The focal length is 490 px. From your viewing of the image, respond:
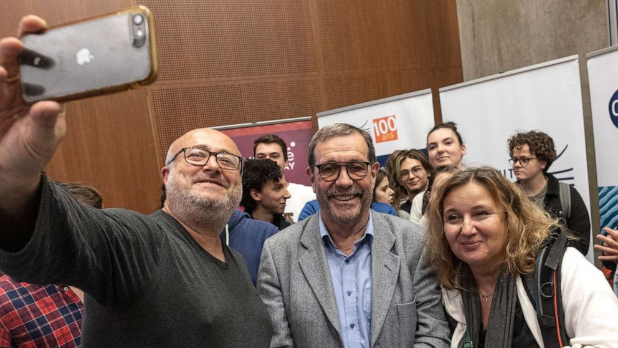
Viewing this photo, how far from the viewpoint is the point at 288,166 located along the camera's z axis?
5.75 metres

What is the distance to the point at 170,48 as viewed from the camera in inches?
225

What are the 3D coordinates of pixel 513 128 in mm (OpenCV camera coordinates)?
(1963, -435, 4676)

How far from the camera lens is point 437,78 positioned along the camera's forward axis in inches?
288

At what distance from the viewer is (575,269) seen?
1678 mm

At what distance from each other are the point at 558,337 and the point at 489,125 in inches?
137

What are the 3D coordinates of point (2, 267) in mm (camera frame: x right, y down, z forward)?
(-554, 170, 879)

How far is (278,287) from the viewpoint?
2.05 metres

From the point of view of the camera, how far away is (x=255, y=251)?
2480mm

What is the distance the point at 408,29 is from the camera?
23.4 ft

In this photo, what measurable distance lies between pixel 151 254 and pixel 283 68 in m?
5.30

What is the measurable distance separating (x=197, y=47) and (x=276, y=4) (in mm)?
1249

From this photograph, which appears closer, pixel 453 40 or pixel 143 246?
pixel 143 246

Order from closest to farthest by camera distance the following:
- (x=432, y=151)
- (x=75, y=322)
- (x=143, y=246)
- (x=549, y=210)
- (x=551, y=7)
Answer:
1. (x=143, y=246)
2. (x=75, y=322)
3. (x=549, y=210)
4. (x=432, y=151)
5. (x=551, y=7)

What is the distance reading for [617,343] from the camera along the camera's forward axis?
1.55 metres

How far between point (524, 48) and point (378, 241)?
5.47 metres

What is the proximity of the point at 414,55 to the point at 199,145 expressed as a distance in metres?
5.86

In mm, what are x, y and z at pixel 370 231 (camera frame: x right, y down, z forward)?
(269, 250, 2133)

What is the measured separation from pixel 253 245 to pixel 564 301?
4.69 ft

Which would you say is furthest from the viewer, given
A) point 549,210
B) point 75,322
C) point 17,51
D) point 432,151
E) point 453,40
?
point 453,40

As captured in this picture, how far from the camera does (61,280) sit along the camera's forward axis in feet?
3.24

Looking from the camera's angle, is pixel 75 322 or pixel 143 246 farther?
pixel 75 322

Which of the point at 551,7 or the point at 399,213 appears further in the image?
the point at 551,7
